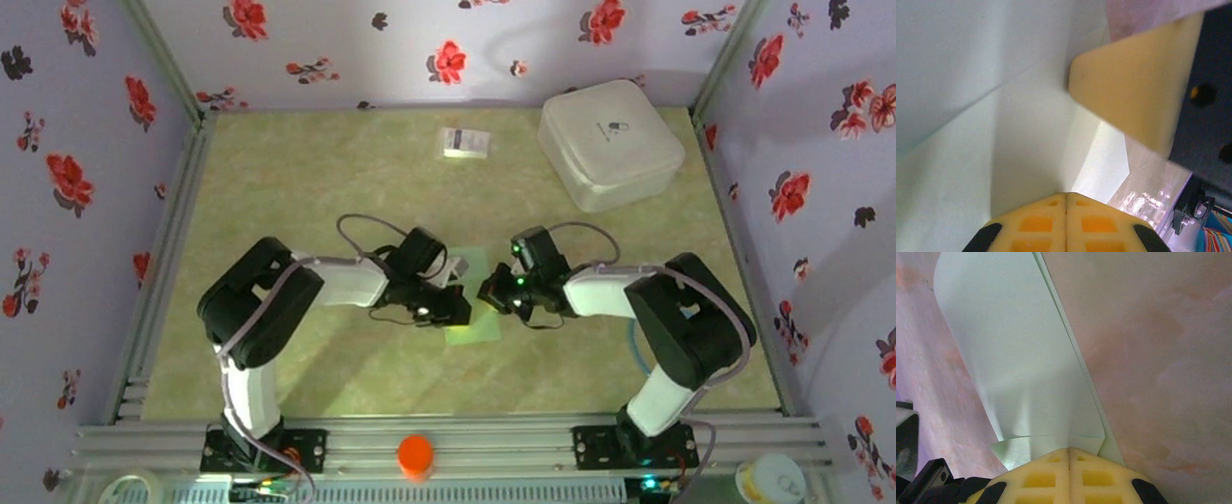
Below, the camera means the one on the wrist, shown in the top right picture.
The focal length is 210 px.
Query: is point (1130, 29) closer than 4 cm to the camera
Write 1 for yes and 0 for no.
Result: 0
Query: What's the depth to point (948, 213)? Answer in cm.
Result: 6 cm.
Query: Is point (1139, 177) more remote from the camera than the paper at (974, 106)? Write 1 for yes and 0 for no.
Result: 1
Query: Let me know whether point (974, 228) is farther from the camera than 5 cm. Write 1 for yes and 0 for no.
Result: 1
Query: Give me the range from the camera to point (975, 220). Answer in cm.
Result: 6 cm.
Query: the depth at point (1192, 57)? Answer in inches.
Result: 2 in.
